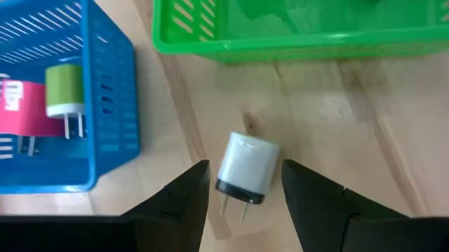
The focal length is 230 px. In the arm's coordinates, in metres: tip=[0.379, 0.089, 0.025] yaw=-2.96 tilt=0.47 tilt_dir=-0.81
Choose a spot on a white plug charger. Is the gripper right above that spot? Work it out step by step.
White plug charger: pixel (247, 172)
Where the gripper would land: (249, 165)
Gap right in the image ≈ -0.002 m
Gap up in the image ≈ -0.003 m
Image right, in the arm's axes = (cos(yaw), sin(yaw)) = (cos(-2.96), sin(-2.96)) = (-0.984, -0.181)
Image up, in the arm's axes = (-sin(yaw), cos(yaw)) = (0.181, -0.984)
Move = gap right × image right + gap up × image up = -0.002 × (-0.984, -0.181) + (-0.003) × (0.181, -0.984) = (0.001, 0.003) m
New position = tip + move = (0.379, 0.089) + (0.001, 0.003) = (0.380, 0.092) m
Distance to move = √(0.001² + 0.003²) = 0.003 m
Lined up (within 0.02 m)? 0.003 < 0.02, so yes
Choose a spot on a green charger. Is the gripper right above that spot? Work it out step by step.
Green charger: pixel (64, 92)
Where the gripper would land: (249, 165)
Gap right in the image ≈ -0.123 m
Gap up in the image ≈ 0.045 m
Image right, in the arm's axes = (cos(yaw), sin(yaw)) = (cos(-2.96), sin(-2.96)) = (-0.984, -0.181)
Image up, in the arm's axes = (-sin(yaw), cos(yaw)) = (0.181, -0.984)
Move = gap right × image right + gap up × image up = -0.123 × (-0.984, -0.181) + 0.045 × (0.181, -0.984) = (0.129, -0.022) m
New position = tip + move = (0.379, 0.089) + (0.129, -0.022) = (0.508, 0.067) m
Distance to move = √(0.129² + (-0.022)²) = 0.131 m
Lined up (within 0.02 m)? 0.131 ≥ 0.02, so no
